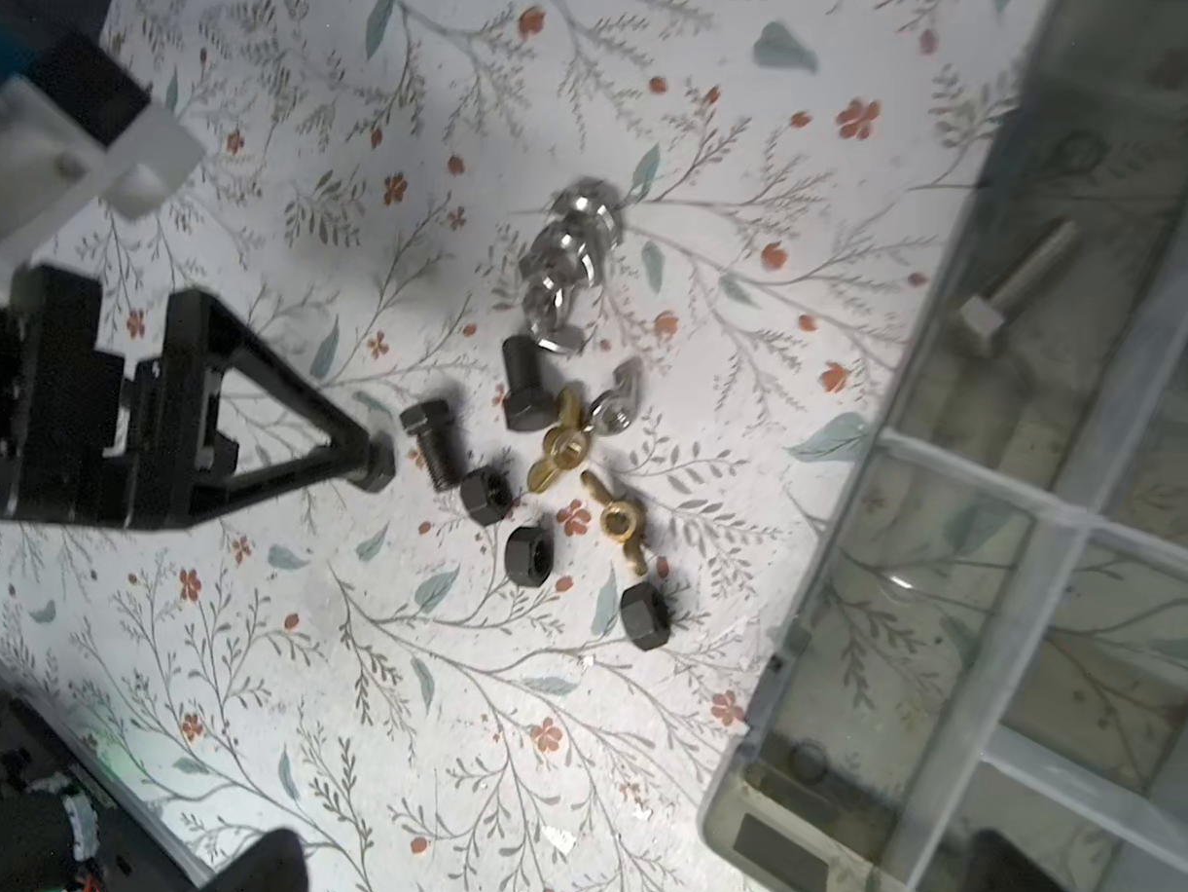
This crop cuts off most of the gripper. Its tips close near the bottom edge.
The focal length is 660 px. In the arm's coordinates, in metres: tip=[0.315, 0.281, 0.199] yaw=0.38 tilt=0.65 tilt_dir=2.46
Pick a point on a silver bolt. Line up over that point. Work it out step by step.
Silver bolt: pixel (1017, 285)
Going straight down, the gripper lands at: (772, 684)
Offset right in the picture ≈ 0.088 m
Offset up in the picture ≈ 0.133 m
Picture right, in the arm's axes = (cos(yaw), sin(yaw)) = (cos(0.38), sin(0.38)) = (0.929, 0.371)
Picture up, in the arm's axes = (-sin(yaw), cos(yaw)) = (-0.371, 0.929)
Move = offset right * picture right + offset up * picture up = 0.088 * (0.929, 0.371) + 0.133 * (-0.371, 0.929) = (0.032, 0.156) m
New position = tip + move = (0.315, 0.281) + (0.032, 0.156) = (0.347, 0.437) m
Length of the move = sqrt(0.032^2 + 0.156^2) = 0.159 m
Lined up before moving (within 0.02 m)? 0.159 >= 0.02, so no
